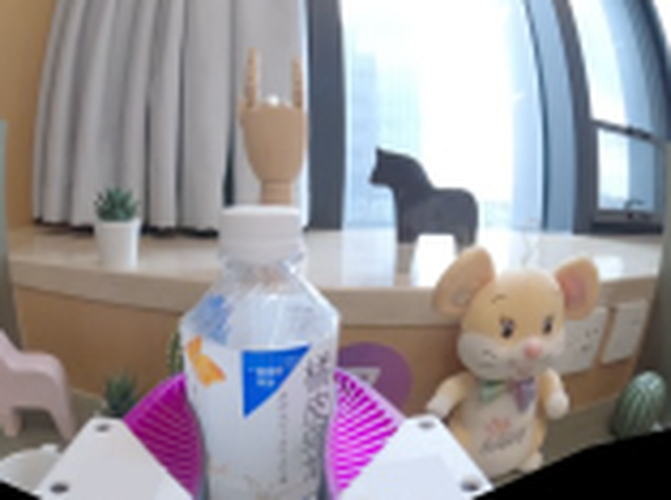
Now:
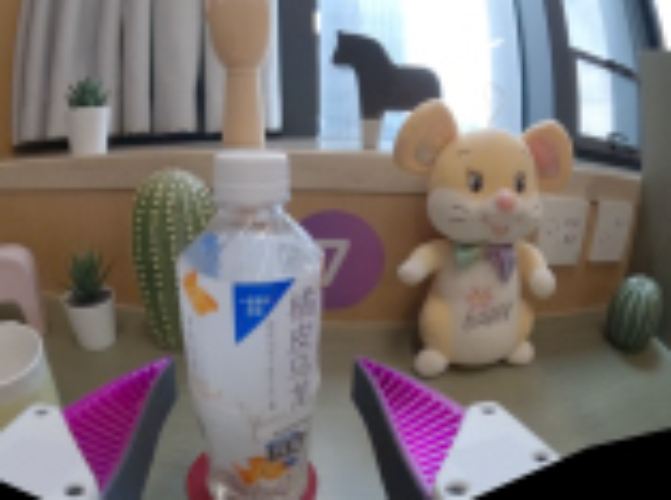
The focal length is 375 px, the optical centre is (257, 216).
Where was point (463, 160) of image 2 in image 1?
[497, 306]
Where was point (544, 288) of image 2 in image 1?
[558, 410]
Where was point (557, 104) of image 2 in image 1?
[579, 180]
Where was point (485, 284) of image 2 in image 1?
[504, 414]
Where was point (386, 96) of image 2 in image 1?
[422, 218]
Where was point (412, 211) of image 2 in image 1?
[441, 342]
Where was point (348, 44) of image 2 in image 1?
[386, 164]
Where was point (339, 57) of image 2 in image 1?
[377, 177]
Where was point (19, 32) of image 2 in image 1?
[40, 99]
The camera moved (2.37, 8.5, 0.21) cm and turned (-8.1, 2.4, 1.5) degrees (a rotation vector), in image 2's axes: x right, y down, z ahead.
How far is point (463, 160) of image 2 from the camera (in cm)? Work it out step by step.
In image 1: (497, 306)
Lens distortion: too large to triangulate
Depth: about 29.5 cm
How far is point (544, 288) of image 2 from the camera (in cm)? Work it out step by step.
In image 1: (558, 410)
Lens distortion: too large to triangulate
Depth: about 27.8 cm
